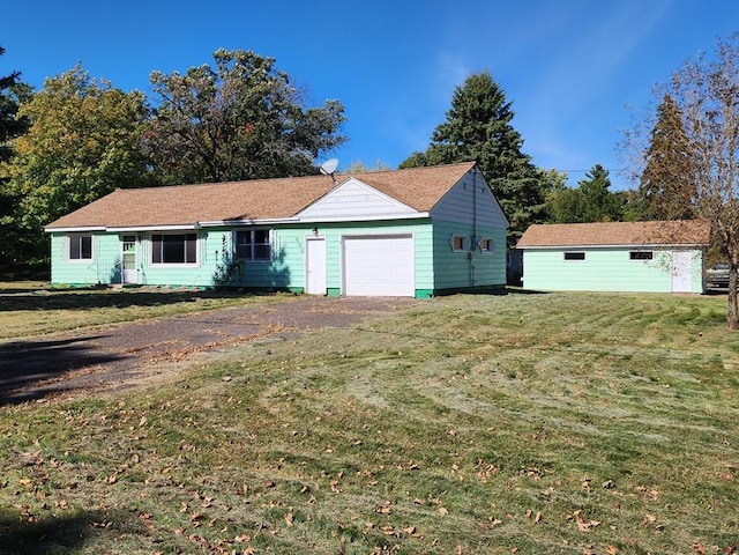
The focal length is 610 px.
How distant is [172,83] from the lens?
3888 cm

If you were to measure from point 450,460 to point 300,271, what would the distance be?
17.0m

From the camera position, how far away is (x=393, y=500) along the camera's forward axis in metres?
4.23

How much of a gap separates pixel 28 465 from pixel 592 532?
430 centimetres

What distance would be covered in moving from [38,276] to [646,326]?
107 feet

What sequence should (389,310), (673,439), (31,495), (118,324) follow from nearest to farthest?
(31,495) → (673,439) → (118,324) → (389,310)

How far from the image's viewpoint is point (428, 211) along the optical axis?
1861 centimetres

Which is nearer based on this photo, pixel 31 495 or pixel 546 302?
pixel 31 495

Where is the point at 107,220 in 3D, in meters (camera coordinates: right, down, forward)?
(-11.14, -2.43, 25.97)

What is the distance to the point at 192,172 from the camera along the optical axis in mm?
42219

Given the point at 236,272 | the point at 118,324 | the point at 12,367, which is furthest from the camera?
the point at 236,272

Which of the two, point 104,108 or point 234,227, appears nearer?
point 234,227

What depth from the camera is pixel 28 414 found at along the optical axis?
249 inches

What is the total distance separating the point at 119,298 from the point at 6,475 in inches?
612

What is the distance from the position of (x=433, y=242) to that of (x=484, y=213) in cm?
540

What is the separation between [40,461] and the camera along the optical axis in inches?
197

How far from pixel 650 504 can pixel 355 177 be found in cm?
1749

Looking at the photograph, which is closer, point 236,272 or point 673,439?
point 673,439

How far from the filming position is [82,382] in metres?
7.72

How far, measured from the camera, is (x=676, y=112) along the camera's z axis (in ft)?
42.3

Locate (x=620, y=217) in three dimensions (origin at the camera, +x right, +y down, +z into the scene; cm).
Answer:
(1930, -457, 4684)

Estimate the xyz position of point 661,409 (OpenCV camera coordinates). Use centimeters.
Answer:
(306, 139, 640)

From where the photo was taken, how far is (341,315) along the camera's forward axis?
48.2ft
